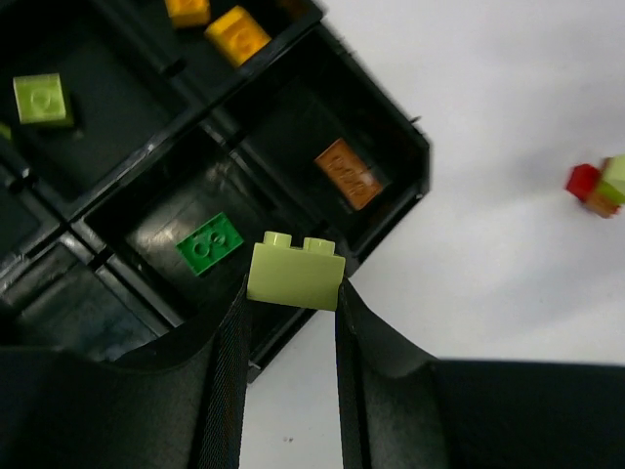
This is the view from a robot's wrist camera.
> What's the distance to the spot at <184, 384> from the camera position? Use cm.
I'd estimate 6 cm.
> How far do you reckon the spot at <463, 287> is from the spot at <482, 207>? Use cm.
About 9 cm, straight-line.
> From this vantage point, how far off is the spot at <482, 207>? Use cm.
40 cm.
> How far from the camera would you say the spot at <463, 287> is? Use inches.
Estimated at 15 in.
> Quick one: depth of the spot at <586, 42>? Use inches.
Around 18 in.
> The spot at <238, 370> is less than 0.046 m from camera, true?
No.
